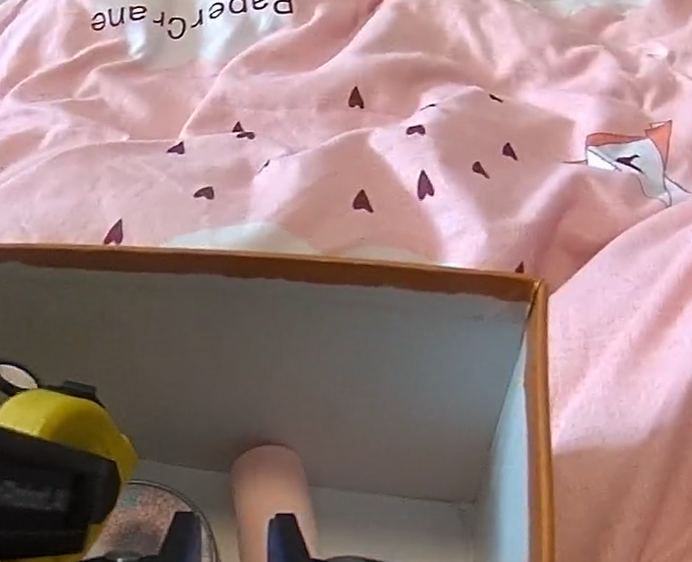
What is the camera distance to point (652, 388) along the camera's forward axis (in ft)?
0.688

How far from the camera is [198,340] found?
8.00 inches

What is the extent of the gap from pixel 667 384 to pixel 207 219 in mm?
202

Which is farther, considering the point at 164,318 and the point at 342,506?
the point at 342,506

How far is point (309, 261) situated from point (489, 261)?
13.4 centimetres

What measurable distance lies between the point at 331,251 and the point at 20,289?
0.137 meters

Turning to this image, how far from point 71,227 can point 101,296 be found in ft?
0.410

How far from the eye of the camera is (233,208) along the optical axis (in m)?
0.308

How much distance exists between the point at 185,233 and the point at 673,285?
205mm

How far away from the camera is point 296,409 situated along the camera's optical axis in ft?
0.727

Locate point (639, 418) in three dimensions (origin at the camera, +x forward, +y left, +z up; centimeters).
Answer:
(20.4, -9.7, -4.1)

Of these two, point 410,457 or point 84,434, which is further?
point 410,457

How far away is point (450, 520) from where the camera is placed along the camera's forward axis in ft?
0.777

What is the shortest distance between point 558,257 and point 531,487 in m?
0.189

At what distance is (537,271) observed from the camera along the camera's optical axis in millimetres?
298

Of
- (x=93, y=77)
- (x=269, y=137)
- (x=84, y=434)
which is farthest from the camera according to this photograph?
(x=93, y=77)

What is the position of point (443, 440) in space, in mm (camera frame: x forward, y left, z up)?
(220, -33, -52)

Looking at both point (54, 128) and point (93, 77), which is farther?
point (93, 77)

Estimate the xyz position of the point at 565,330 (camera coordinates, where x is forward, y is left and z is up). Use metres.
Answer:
(0.262, -0.088, -0.018)

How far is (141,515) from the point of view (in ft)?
0.769

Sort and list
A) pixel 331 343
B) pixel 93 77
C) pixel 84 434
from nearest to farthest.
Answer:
pixel 84 434, pixel 331 343, pixel 93 77

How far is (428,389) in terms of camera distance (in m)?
0.204

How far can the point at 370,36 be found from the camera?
46.7 centimetres
